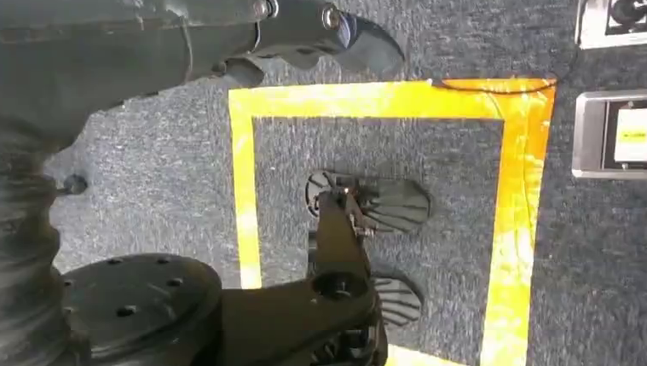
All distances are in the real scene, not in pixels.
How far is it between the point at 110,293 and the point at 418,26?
531 mm

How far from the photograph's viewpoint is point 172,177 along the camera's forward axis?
86.9 centimetres

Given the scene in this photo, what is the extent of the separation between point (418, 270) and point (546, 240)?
0.197m

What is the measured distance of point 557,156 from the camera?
1.646 ft

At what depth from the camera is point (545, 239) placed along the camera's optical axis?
52.8 centimetres

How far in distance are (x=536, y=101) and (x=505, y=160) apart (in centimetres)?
8.9

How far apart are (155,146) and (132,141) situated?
8.4 cm

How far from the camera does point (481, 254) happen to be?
0.572m

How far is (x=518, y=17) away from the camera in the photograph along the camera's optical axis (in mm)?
490

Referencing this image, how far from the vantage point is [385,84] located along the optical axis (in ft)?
1.942

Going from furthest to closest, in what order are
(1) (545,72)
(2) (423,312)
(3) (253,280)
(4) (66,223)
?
(4) (66,223), (3) (253,280), (2) (423,312), (1) (545,72)

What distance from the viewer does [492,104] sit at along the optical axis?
52.6cm

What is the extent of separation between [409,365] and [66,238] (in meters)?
1.109

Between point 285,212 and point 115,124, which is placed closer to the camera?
point 285,212

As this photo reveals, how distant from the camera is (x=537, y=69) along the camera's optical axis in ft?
1.614

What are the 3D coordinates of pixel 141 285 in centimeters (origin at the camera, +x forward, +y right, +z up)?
(20.2, -10.2, -5.8)

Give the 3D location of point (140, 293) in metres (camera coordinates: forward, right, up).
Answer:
(0.195, -0.100, -0.060)

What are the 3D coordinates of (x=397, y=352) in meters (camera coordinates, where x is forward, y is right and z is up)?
(0.666, 0.135, -0.309)

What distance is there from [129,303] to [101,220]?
3.315 ft

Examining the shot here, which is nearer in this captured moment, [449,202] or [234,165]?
[449,202]

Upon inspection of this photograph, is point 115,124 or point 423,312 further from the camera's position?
point 115,124

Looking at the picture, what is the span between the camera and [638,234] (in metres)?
0.479

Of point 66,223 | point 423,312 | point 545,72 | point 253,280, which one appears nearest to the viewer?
point 545,72
